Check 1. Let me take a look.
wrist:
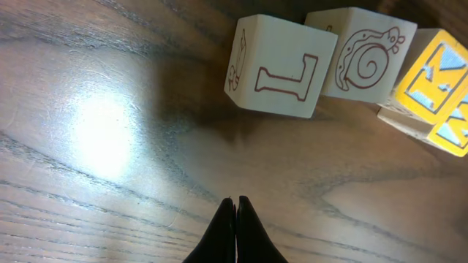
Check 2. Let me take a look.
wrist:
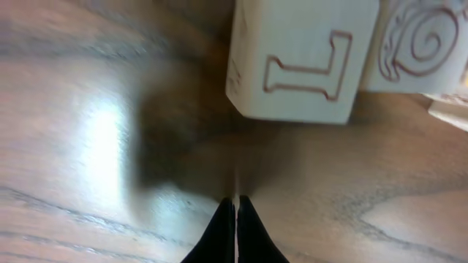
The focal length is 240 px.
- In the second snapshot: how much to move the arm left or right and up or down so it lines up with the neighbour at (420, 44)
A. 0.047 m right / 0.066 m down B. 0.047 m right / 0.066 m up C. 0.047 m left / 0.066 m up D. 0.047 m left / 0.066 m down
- B
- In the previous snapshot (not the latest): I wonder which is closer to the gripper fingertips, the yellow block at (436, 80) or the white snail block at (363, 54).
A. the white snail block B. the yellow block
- A
